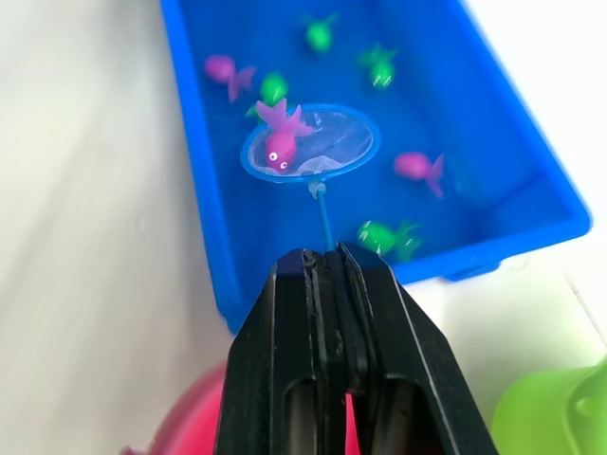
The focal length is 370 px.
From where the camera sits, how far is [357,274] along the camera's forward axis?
7.2 centimetres

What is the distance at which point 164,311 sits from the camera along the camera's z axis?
21.6 cm

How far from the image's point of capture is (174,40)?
22.4 cm

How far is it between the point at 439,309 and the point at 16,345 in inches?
9.81

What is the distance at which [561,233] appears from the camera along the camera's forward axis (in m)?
0.200

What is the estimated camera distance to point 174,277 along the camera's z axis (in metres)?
0.224

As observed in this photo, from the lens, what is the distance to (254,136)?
20.4cm

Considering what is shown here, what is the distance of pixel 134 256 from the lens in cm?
22.4

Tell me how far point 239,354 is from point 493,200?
22.9 cm

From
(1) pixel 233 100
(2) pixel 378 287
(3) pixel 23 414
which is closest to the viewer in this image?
(2) pixel 378 287

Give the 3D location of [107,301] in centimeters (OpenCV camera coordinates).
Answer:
(-11.3, 4.4, 21.3)

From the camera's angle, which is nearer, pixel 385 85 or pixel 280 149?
pixel 280 149

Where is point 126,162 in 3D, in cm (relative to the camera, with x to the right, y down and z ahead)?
(-11.8, -4.2, 24.7)

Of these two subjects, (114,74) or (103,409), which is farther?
(114,74)

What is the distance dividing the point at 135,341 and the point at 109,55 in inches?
8.40

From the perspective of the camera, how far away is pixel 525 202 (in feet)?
0.731

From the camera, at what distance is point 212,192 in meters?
0.188

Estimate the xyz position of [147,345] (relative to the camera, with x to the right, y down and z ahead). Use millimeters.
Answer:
(-88, 68, 209)

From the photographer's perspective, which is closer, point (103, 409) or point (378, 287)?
point (378, 287)

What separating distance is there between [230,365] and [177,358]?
0.167 m

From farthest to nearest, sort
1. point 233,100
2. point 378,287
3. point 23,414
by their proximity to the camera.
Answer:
point 233,100, point 23,414, point 378,287

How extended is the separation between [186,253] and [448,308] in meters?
0.171

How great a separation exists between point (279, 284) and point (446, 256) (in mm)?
148
